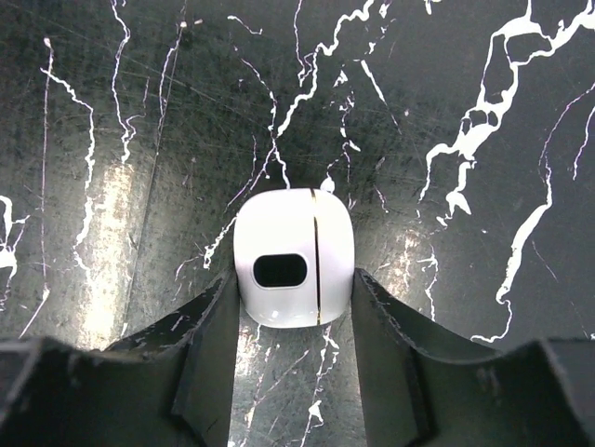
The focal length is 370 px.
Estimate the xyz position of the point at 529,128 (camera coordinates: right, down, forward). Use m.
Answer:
(0.097, -0.042, 0.152)

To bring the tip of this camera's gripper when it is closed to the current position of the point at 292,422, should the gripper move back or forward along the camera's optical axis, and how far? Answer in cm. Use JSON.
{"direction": "forward", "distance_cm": 2.2}

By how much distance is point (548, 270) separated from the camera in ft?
0.55

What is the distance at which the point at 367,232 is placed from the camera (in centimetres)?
15.5

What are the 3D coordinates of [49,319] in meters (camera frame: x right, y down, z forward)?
(-0.104, 0.038, 0.149)

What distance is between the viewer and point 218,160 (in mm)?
142

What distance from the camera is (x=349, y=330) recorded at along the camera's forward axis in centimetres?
16.4

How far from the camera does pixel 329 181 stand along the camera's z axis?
14.9cm

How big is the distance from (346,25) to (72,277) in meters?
0.15

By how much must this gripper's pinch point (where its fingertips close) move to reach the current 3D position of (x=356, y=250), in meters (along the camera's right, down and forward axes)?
(0.025, -0.009, 0.007)

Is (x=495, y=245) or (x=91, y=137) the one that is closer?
(x=91, y=137)

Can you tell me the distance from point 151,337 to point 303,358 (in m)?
0.10

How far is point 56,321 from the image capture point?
14.9cm

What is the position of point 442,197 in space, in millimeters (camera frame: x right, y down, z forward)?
(60, -13, 155)

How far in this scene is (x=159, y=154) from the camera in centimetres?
13.9

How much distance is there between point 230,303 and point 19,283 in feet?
0.31

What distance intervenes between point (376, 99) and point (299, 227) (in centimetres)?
6.1

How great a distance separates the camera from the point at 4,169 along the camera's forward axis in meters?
0.14

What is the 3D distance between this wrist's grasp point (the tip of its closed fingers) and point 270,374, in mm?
51

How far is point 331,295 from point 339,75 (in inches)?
3.29

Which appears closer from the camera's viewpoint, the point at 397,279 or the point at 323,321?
the point at 323,321

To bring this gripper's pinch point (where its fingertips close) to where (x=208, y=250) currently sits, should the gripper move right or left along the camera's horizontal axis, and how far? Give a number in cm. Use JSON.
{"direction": "left", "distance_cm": 3.6}

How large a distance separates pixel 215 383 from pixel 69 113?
0.11m

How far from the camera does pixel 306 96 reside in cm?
14.0
